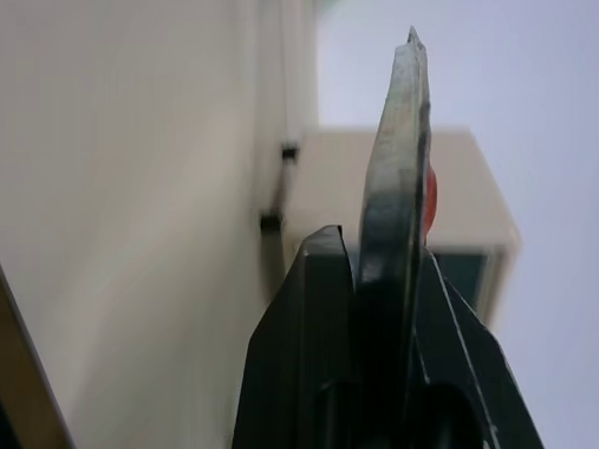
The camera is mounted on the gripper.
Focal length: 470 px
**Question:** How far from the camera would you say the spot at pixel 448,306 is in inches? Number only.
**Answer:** 2.7

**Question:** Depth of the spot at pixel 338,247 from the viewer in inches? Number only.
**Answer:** 3.1

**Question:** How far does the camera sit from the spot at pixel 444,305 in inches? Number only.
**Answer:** 2.7

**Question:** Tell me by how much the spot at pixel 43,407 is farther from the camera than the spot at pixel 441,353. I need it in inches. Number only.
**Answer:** 1.4

